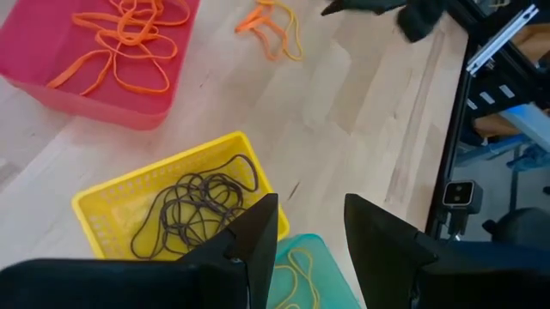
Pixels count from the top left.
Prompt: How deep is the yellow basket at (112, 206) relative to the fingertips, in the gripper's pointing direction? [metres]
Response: approximately 0.130 m

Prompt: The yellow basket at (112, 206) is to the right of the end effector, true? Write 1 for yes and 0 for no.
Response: 0

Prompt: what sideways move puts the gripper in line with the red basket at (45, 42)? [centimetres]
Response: left by 22.5 cm

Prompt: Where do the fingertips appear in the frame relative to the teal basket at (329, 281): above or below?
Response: above

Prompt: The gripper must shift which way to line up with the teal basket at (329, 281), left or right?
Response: right

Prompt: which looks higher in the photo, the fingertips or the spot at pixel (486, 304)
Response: the fingertips

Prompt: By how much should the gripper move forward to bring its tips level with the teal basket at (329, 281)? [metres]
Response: approximately 0.143 m

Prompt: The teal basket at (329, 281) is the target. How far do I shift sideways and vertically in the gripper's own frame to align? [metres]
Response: right by 0.047 m, down by 0.176 m

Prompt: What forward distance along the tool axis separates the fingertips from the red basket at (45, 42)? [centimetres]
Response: approximately 17.8 cm

